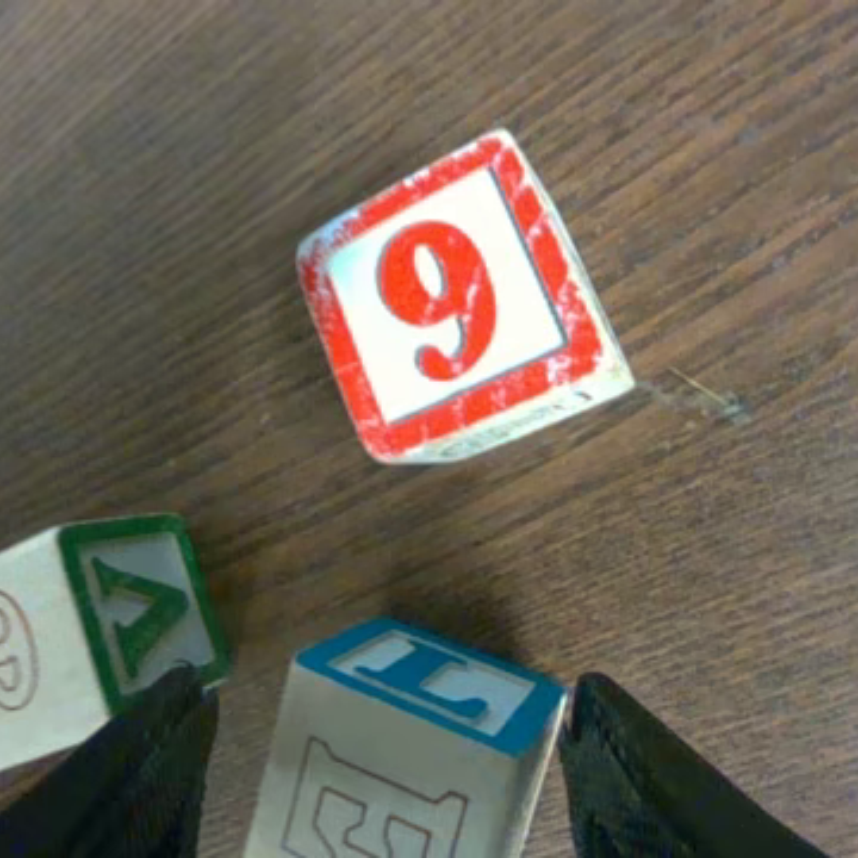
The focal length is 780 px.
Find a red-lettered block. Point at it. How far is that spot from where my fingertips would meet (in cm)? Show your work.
Where the fingertips would meet: at (382, 710), depth ≈ 9.5 cm
Red-lettered block: at (456, 311), depth ≈ 9.0 cm
Ahead = object depth - fingertip depth = 9.0 - 9.5 = -0.5 cm
Right of the fingertips ≈ 0.9 cm
Down from the fingertips ≈ -4.8 cm
Straight-line distance = sqrt(ahead^2 + right^2 + down^2) = sqrt((-0.5)^2 + 0.9^2 + (-4.8)^2) = 4.9 cm
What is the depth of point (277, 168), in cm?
13.6
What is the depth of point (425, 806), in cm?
8.9
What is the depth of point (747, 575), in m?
0.11
